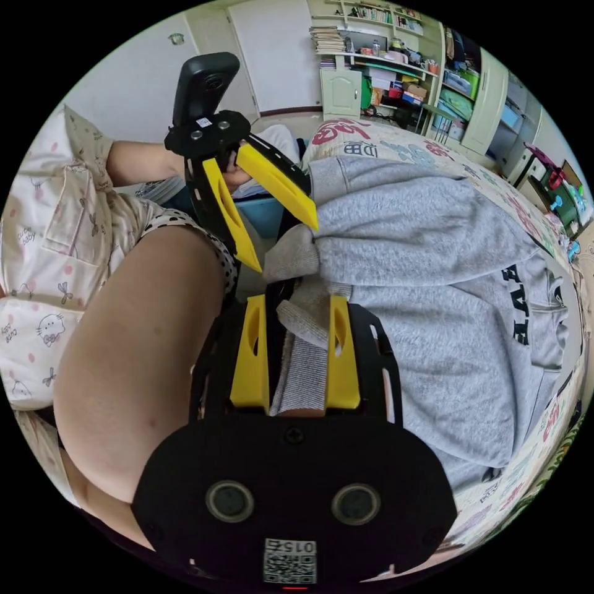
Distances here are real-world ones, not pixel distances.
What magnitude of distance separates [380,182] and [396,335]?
10.91 inches

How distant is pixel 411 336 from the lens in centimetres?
18.5

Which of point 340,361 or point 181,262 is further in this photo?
point 181,262

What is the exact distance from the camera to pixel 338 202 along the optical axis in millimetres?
212

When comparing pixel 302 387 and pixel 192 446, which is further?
pixel 302 387

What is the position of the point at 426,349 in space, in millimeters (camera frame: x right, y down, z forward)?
(160, 58, 181)

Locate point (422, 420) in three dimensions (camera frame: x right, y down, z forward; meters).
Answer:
(0.151, 0.143, 0.154)

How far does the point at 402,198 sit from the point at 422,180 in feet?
0.302

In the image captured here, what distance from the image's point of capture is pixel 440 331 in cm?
18.2

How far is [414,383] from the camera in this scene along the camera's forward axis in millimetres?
171

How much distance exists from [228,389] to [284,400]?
14.1 cm

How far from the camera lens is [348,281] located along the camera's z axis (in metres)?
0.182

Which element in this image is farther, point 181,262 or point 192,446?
point 181,262

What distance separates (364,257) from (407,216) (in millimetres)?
135

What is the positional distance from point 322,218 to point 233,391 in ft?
0.690

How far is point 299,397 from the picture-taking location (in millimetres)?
180

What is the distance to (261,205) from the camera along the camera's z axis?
70.0cm

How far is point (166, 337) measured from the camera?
180 mm

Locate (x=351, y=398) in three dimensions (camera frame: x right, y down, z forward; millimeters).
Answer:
(21, 37, 61)

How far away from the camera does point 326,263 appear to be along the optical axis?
187 mm

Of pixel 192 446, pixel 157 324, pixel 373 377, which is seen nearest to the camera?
pixel 192 446

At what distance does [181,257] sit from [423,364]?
1.253 feet

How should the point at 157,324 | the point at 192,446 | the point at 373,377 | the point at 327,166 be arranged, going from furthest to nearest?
the point at 327,166 > the point at 157,324 > the point at 373,377 > the point at 192,446
